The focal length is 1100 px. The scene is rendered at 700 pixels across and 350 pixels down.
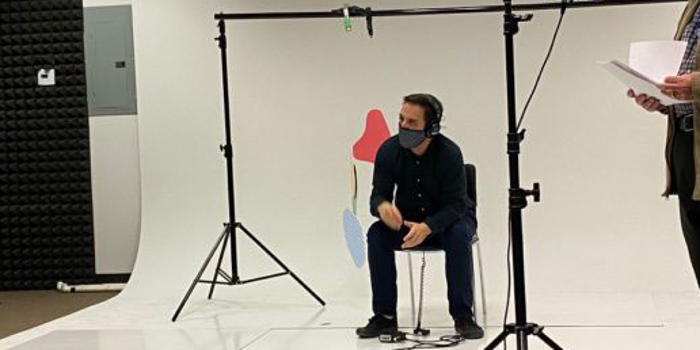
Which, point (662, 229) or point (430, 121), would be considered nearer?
point (430, 121)

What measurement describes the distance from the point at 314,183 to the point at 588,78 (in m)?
1.84

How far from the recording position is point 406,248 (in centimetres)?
505

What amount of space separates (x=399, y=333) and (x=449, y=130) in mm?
2163

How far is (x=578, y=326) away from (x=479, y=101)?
203 centimetres

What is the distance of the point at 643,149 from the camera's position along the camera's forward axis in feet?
22.0

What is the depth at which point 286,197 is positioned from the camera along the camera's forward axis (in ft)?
23.3

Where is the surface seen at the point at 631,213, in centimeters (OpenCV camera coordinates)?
(171, 24, 670)

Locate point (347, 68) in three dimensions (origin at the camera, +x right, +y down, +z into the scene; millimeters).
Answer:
(-14, -685, 7061)

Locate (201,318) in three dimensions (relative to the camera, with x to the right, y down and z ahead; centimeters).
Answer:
(-80, 77, 588)

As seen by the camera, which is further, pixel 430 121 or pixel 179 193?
pixel 179 193

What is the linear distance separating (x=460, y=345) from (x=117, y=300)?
2.67m

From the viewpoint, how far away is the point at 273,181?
281 inches

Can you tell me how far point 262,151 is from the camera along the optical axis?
282 inches

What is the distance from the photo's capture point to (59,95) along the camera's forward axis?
7.46 metres

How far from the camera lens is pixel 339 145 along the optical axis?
7.07 m

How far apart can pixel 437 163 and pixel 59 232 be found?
3398mm

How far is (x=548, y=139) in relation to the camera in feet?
22.3

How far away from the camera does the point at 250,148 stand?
720 cm

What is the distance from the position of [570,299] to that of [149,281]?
266cm

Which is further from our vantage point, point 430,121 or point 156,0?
point 156,0
